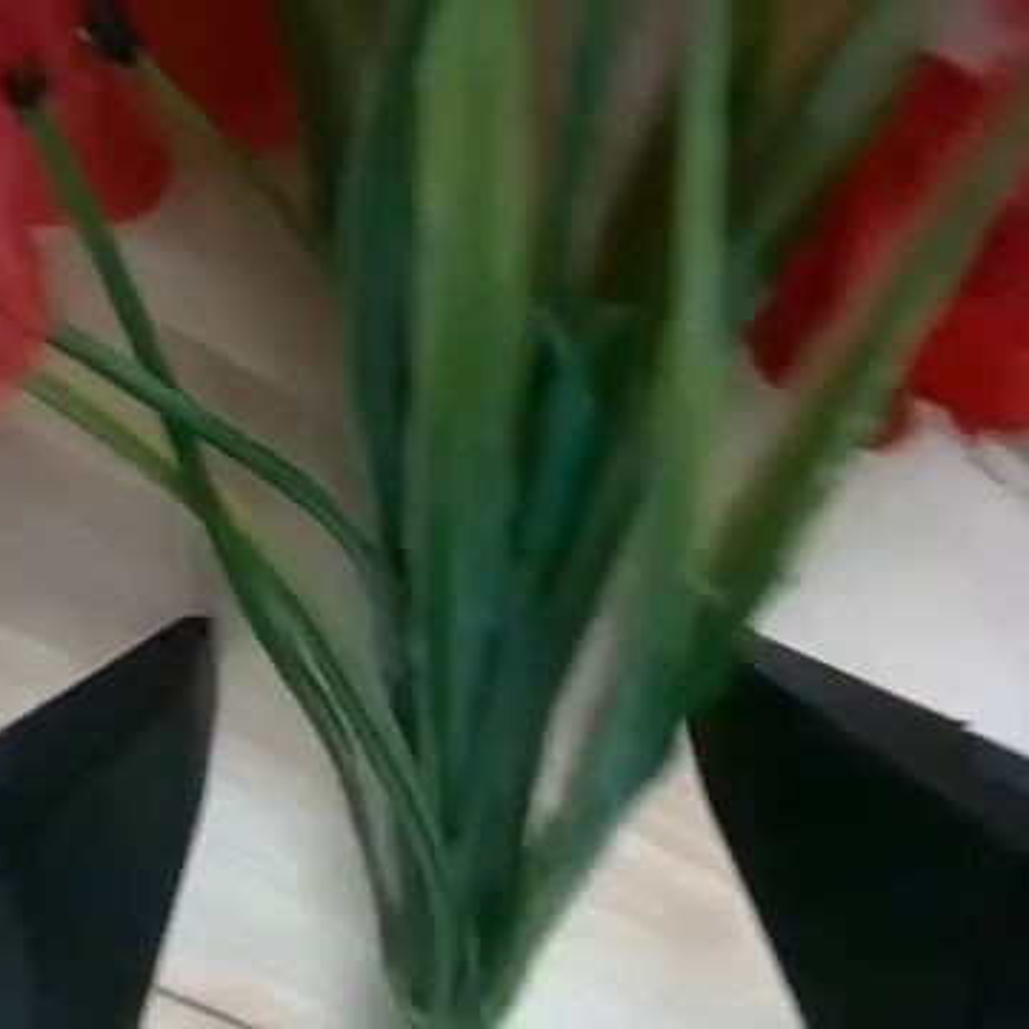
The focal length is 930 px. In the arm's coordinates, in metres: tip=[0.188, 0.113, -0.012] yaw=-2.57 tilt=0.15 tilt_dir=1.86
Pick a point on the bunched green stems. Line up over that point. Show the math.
Bunched green stems: at (447, 573)
Where the gripper would land: (471, 662)
Error right in the picture ≈ -0.004 m
Error up in the picture ≈ 0.025 m
Picture right, in the arm's axes = (cos(yaw), sin(yaw)) = (cos(-2.57), sin(-2.57)) = (-0.841, -0.541)
Picture up, in the arm's axes = (-sin(yaw), cos(yaw)) = (0.541, -0.841)
Move = error right × picture right + error up × picture up = -0.004 × (-0.841, -0.541) + 0.025 × (0.541, -0.841) = (0.017, -0.019) m
Target = tip + move = (0.188, 0.113) + (0.017, -0.019) = (0.205, 0.094) m
Length of the move = √(0.017² + (-0.019)²) = 0.025 m
Lined up before moving (within 0.02 m)? 0.025 ≥ 0.02, so no
